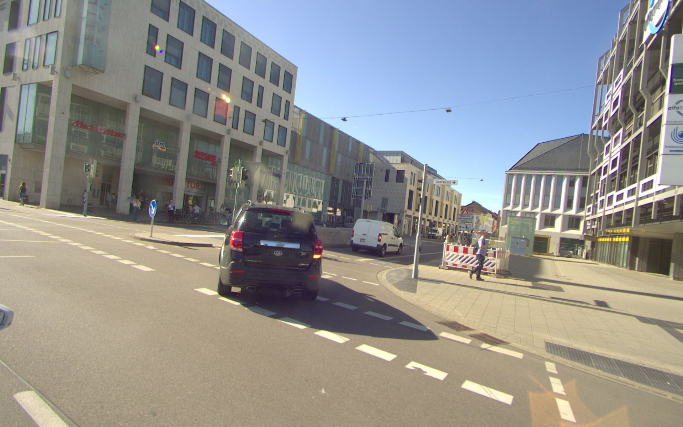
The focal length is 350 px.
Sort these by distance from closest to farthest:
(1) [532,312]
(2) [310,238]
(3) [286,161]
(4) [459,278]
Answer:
(2) [310,238] → (1) [532,312] → (4) [459,278] → (3) [286,161]

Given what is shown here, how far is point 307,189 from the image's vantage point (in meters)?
58.3

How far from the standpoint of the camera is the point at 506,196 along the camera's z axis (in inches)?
2417

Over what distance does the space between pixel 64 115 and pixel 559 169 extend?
64571mm

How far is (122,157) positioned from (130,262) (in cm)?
2684

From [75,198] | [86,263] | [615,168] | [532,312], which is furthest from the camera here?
[75,198]

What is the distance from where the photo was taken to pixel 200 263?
30.6 feet

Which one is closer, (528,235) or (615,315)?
(615,315)

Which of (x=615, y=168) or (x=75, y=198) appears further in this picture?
(x=75, y=198)

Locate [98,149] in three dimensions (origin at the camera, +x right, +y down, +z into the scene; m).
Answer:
(-21.78, -6.25, 31.24)

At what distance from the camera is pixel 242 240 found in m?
5.57

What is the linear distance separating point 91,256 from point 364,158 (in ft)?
225

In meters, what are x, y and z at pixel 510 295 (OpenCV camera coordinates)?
(4.82, 2.00, 10.13)

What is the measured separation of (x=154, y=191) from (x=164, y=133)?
10.3 m

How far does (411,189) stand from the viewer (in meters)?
72.6

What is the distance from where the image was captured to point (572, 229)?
5632 centimetres

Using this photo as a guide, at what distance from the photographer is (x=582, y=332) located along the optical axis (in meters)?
6.87

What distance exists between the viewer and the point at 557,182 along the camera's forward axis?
57.8m

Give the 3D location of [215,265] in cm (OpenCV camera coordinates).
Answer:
(-339, 110, 933)

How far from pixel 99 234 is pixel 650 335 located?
16.2 meters

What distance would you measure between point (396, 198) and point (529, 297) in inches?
2435

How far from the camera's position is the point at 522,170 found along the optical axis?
60.4m

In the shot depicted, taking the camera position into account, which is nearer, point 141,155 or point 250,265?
point 250,265
